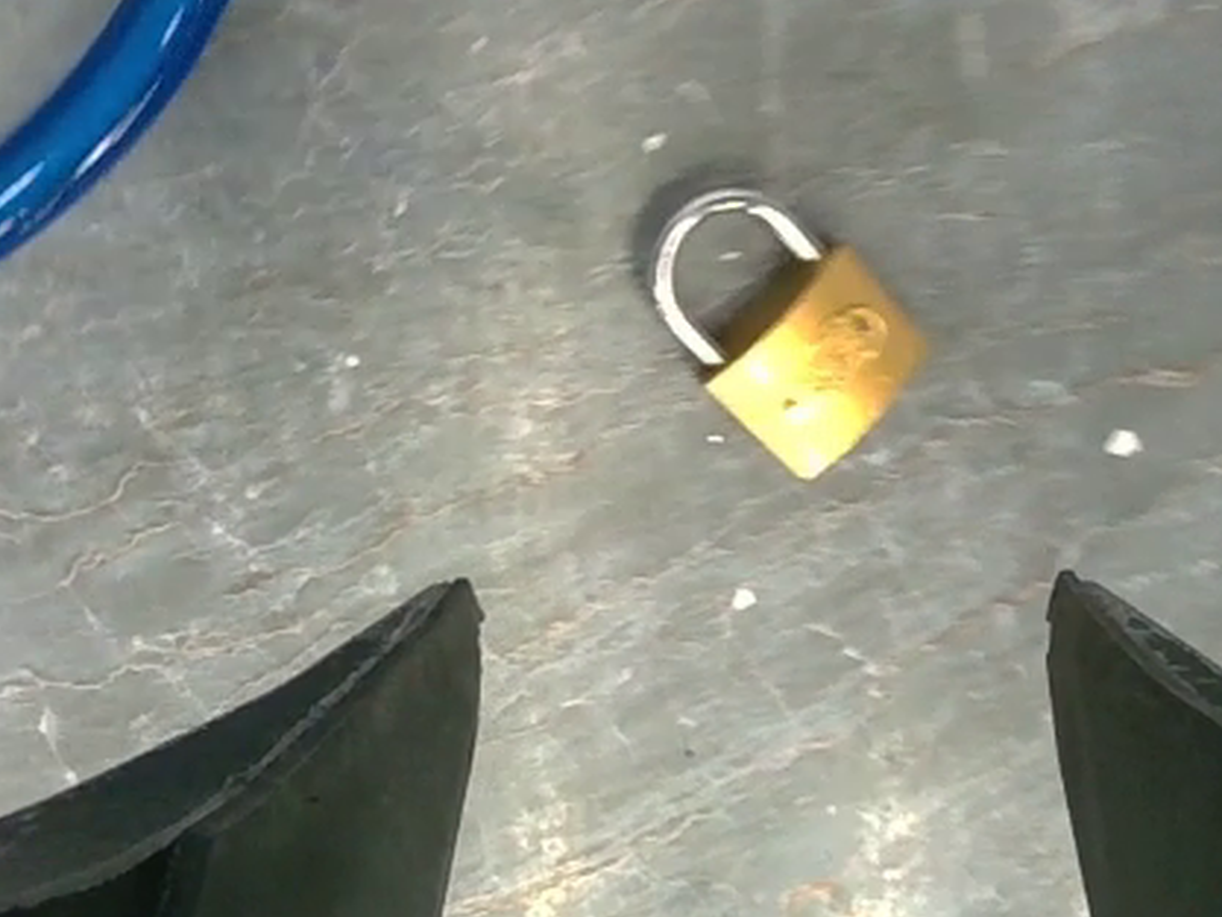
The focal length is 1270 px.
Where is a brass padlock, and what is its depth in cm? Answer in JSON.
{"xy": [819, 350], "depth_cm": 23.7}
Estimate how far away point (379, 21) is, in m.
0.196
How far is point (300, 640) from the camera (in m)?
0.228
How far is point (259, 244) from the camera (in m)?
0.200
